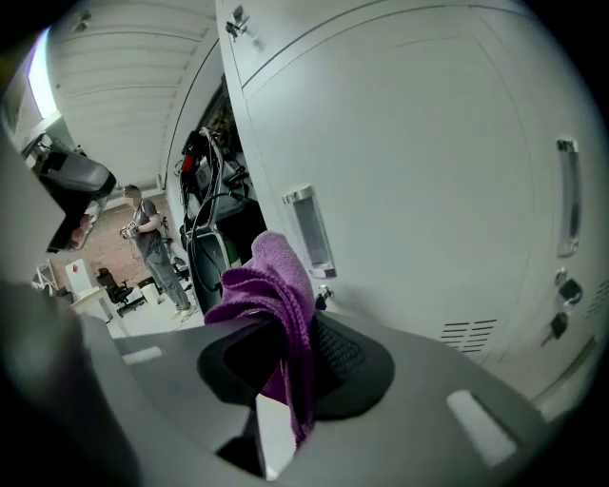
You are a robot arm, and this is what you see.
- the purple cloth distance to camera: 10 cm
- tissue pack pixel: Not found
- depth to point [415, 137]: 8 cm
